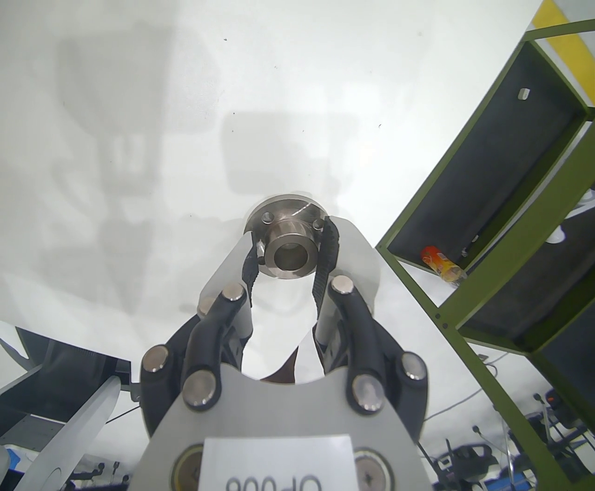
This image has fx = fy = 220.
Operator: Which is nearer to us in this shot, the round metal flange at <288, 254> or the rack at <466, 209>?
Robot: round metal flange
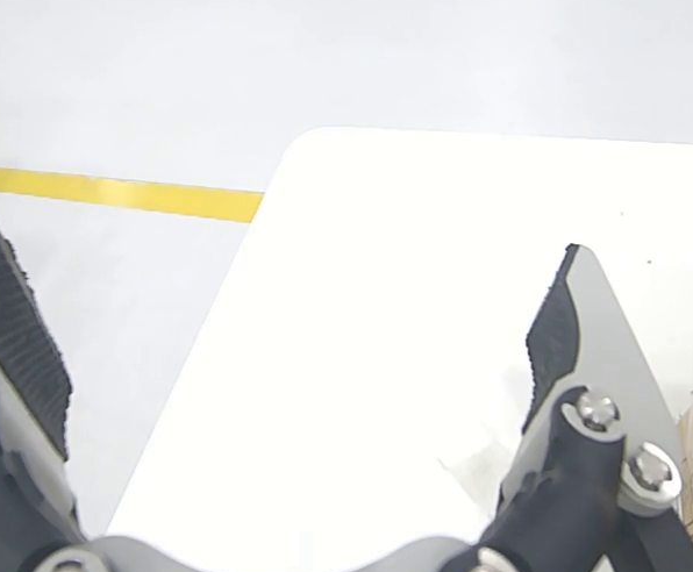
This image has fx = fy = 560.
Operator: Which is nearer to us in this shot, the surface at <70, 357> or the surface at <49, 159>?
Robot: surface at <70, 357>
